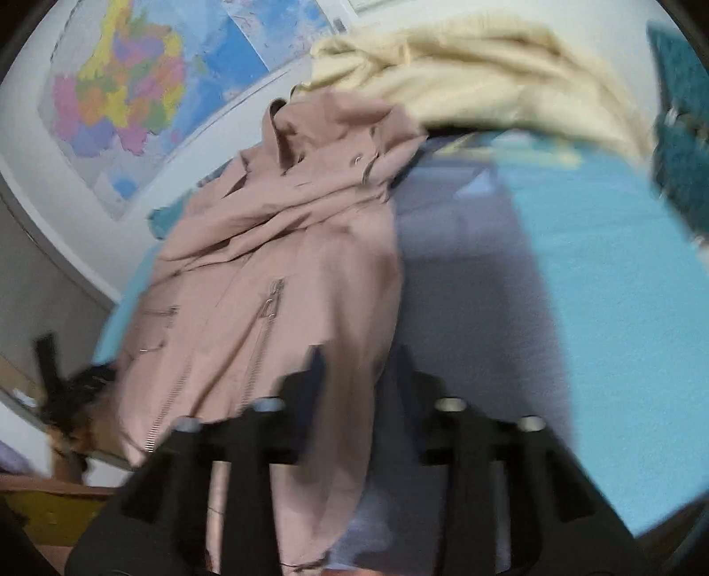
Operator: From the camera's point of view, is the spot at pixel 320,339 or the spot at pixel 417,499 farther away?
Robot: The spot at pixel 320,339, by depth.
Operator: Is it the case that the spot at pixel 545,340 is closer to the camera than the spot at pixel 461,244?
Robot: yes
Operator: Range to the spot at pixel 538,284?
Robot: 117 millimetres, roughly.
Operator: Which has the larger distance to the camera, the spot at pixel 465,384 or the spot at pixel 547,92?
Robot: The farther one is the spot at pixel 547,92.
